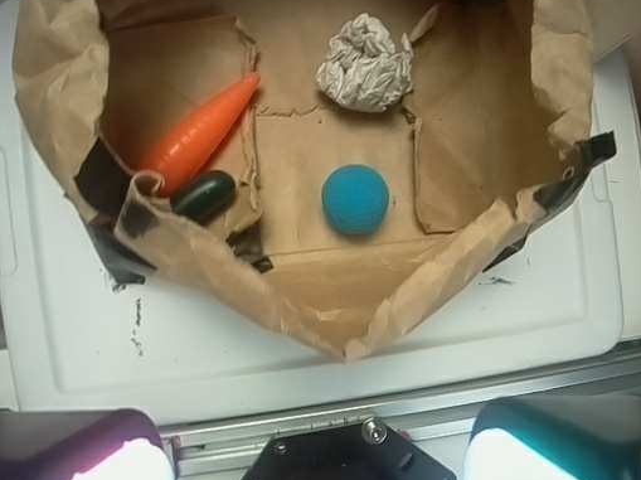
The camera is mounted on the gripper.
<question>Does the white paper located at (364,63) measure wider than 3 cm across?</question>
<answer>yes</answer>
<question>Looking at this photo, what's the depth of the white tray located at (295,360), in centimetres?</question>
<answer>26.8 cm</answer>
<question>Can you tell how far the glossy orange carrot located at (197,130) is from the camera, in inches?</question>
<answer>9.8 in</answer>
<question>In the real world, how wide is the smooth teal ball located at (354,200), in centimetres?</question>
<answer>3.9 cm</answer>
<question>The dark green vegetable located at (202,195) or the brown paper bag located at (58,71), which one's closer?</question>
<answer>the brown paper bag</answer>
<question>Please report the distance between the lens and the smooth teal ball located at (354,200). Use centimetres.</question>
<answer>24.1 cm</answer>
